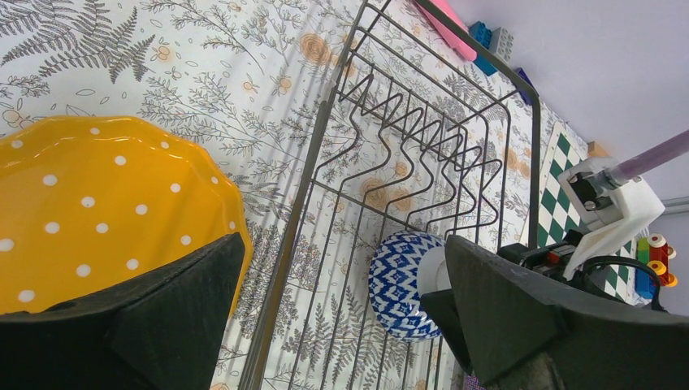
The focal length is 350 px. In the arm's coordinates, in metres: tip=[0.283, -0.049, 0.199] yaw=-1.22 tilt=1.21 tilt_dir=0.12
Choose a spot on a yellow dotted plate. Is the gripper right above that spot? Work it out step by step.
Yellow dotted plate: at (120, 198)
Spot straight below the gripper: (229, 269)
Gap right in the picture ≈ -0.090 m
Gap up in the picture ≈ 0.049 m
Picture right, in the arm's axes = (cos(yaw), sin(yaw)) = (cos(-1.22), sin(-1.22)) = (0.344, -0.939)
Picture up, in the arm's axes = (-sin(yaw), cos(yaw)) = (0.939, 0.344)
Move = gap right × picture right + gap up × picture up = -0.090 × (0.344, -0.939) + 0.049 × (0.939, 0.344) = (0.015, 0.101) m
Goal = tip + move = (0.283, -0.049) + (0.015, 0.101) = (0.298, 0.052) m
Distance to move = √(0.015² + 0.101²) = 0.102 m
Lined up (within 0.02 m)? 0.102 ≥ 0.02, so no
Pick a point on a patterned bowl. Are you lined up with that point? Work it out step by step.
Patterned bowl: at (408, 272)
Spot straight below the gripper: (229, 269)
Gap right in the picture ≈ 0.148 m
Gap up in the picture ≈ 0.000 m
Picture right, in the arm's axes = (cos(yaw), sin(yaw)) = (cos(-1.22), sin(-1.22)) = (0.344, -0.939)
Picture up, in the arm's axes = (-sin(yaw), cos(yaw)) = (0.939, 0.344)
Move = gap right × picture right + gap up × picture up = 0.148 × (0.344, -0.939) + 0.000 × (0.939, 0.344) = (0.051, -0.139) m
Goal = tip + move = (0.283, -0.049) + (0.051, -0.139) = (0.334, -0.188) m
Distance to move = √(0.051² + (-0.139)²) = 0.148 m
Lined up (within 0.02 m)? 0.148 ≥ 0.02, so no
